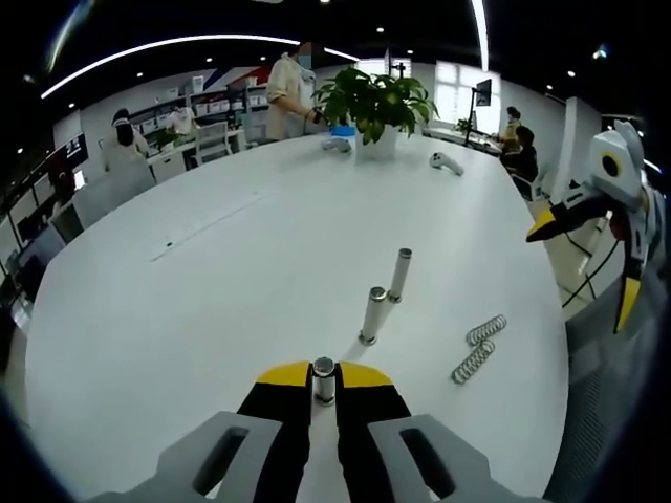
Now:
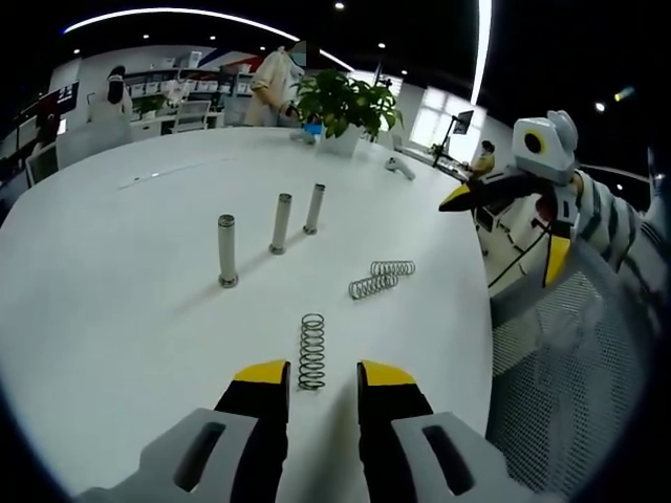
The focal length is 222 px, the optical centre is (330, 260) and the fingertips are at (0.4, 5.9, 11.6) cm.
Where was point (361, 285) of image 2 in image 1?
[464, 366]
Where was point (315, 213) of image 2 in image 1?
[400, 280]
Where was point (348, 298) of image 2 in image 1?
[451, 382]
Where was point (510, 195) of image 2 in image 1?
[588, 215]
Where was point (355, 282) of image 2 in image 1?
[460, 366]
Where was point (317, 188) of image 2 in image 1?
[402, 255]
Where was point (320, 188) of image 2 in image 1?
[406, 255]
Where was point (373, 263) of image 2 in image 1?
[469, 332]
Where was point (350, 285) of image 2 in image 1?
[455, 371]
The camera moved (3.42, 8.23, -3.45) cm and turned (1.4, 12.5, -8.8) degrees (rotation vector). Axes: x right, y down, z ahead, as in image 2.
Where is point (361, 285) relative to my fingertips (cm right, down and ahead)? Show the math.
Match in image 1: (464, 366)
Lens distortion: too large to triangulate
Depth by eye ~ 19.6 cm
Right of the camera = (x - centre x) * depth / focal length = (361 - 330) * 19.6 / 222 = 2.7 cm
Down from the camera = (y - centre y) * depth / focal length = (285 - 260) * 19.6 / 222 = 2.2 cm
From the fingertips = (right, down, depth) - fingertips = (2.7, 2.2, 19.6) - (0.4, 5.9, 11.6) = (2.3, -3.7, 8.0) cm
Between the fingers? no
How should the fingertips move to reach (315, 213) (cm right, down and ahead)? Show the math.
Match in image 1: (400, 280)
Lens distortion: small
Corrected for the turn = (400, 280) rotated by (-1.4, -12.5, 8.8) degrees = (346, 291)
Shift in y = 291 - 213 = 78 px
Pixels from centre = 291 - 260 = 31 px
Depth = (focal length * move down - pixels from centre * move ahead) / shift = (222 * 8.23 - 31 * (-3.45)) / 78 = (1827.06 - (-106.95)) / 78 = 1934.01 / 78 = 24.8 cm
Right of the camera = (x - centre x) * depth / focal length = (315 - 330) * 24.8 / 222 = -1.7 cm
Down from the camera = (y - centre y) * depth / focal length = (213 - 260) * 24.8 / 222 = -5.3 cm
From the fingertips = (right, down, depth) - fingertips = (-1.7, -5.3, 24.8) - (0.4, 5.9, 11.6) = (-2.1, -11.2, 13.2) cm
Between the fingers? no
